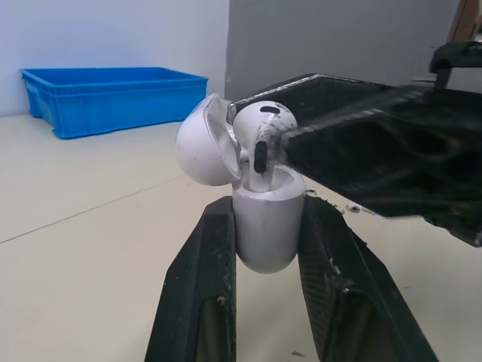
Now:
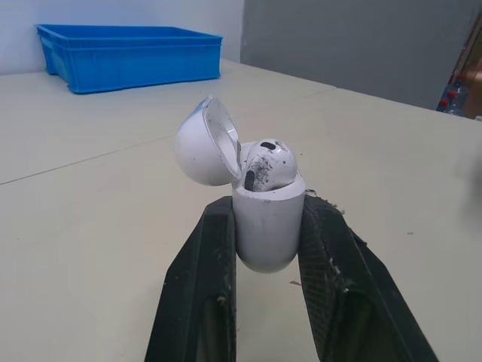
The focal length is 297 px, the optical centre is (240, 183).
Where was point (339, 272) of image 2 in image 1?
on the gripper
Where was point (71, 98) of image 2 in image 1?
[56, 143]
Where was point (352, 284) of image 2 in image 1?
on the gripper
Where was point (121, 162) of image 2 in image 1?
[112, 215]
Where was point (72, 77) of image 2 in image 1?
[58, 122]
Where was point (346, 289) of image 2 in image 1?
on the gripper
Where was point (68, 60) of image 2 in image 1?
[54, 106]
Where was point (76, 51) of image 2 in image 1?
[63, 97]
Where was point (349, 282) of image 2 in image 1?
on the gripper
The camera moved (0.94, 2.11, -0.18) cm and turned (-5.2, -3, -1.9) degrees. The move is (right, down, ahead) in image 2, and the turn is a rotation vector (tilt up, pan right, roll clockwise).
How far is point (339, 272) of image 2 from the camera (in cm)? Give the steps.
Same point in image 1: it moves with the camera, so can't triangulate
Depth ≈ 6.2 cm
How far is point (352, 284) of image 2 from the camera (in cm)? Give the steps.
Same point in image 1: it moves with the camera, so can't triangulate
Depth ≈ 6.0 cm
